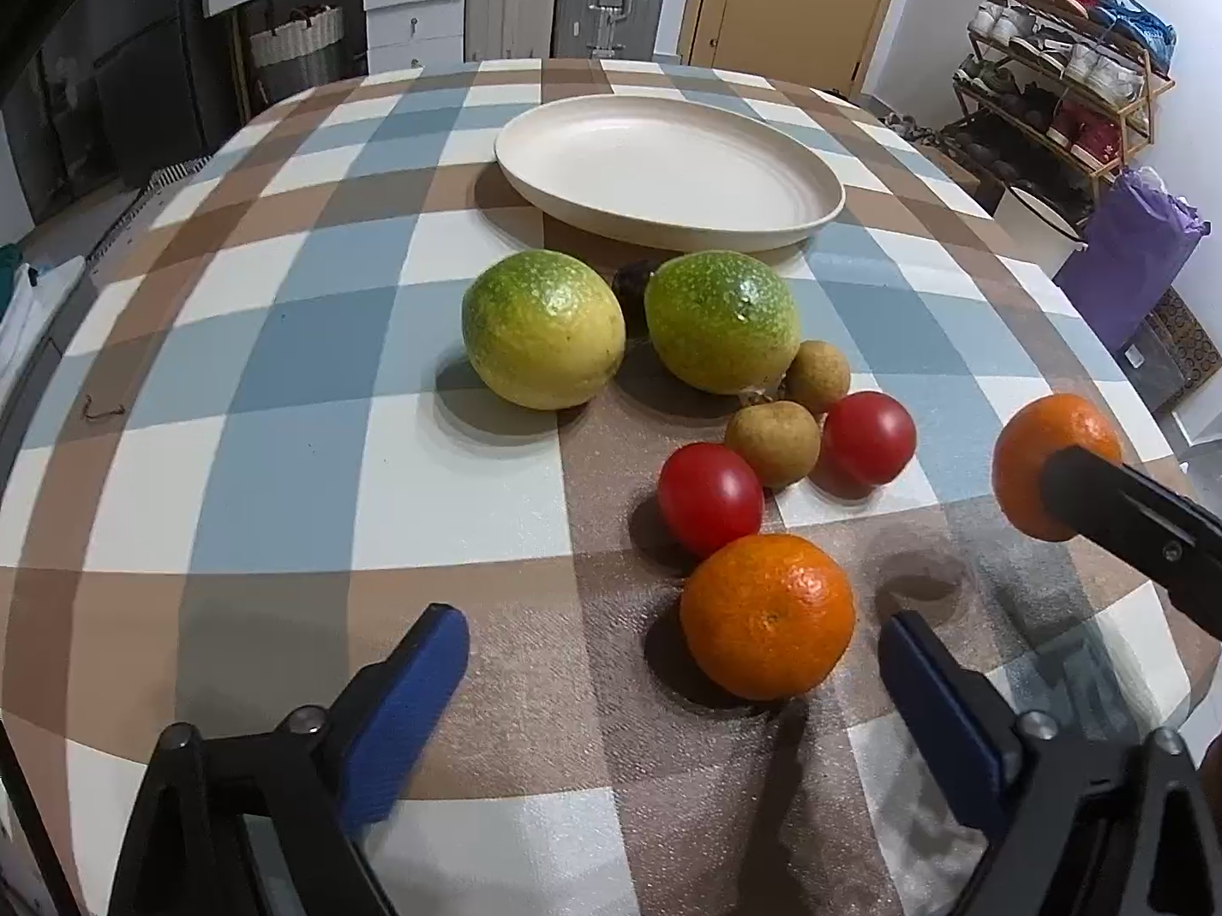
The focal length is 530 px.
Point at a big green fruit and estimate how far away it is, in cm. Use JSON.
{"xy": [540, 318], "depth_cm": 13.4}
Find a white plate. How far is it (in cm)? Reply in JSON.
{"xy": [678, 175], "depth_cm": 27.9}
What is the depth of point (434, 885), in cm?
8.5
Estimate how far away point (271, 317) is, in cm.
17.4
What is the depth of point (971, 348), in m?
0.241
